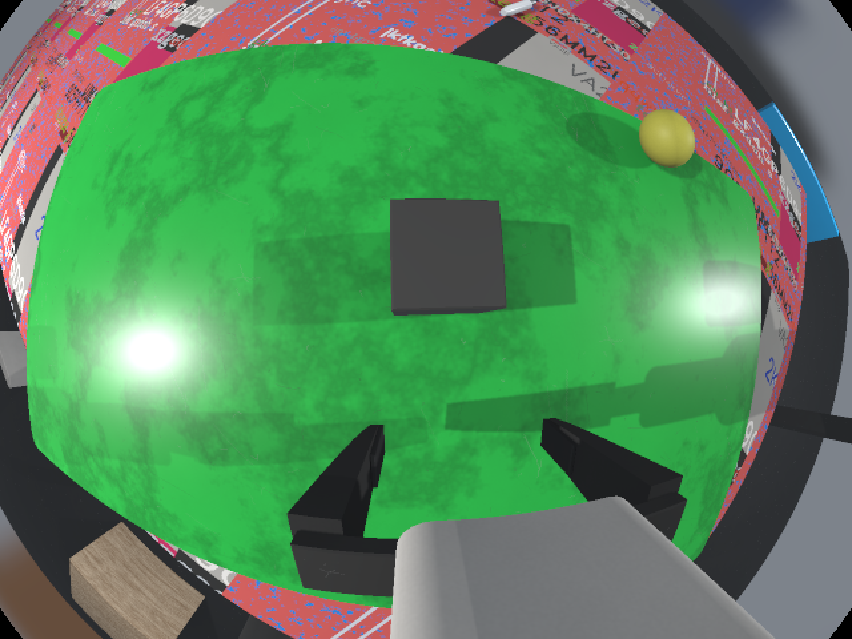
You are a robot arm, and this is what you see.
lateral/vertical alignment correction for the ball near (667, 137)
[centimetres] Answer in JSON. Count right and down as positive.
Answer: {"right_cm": 13.8, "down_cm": -16.6}
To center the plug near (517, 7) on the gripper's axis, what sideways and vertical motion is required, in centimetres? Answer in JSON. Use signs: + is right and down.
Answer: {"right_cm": 5.9, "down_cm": -30.3}
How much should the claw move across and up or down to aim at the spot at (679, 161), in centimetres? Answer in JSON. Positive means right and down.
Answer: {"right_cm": 15.4, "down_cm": -15.5}
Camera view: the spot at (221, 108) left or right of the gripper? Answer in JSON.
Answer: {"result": "left"}
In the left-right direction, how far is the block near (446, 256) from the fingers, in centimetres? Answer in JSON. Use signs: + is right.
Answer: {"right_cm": -1.0}
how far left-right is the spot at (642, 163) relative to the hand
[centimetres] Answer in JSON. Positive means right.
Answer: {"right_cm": 13.9}
